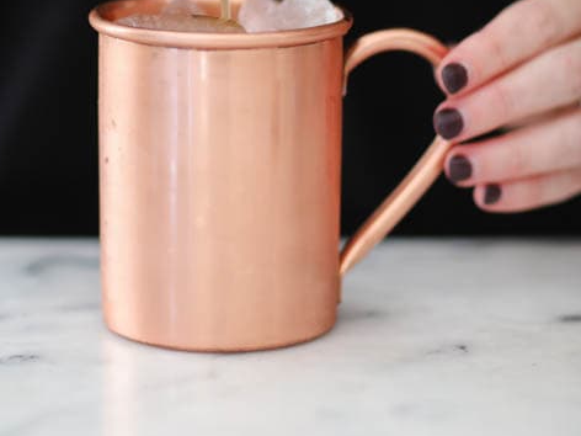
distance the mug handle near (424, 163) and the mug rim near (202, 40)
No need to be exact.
roughly 98mm

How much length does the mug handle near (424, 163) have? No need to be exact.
Maybe 80mm.

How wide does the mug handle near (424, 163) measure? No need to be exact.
My estimate is 39mm.

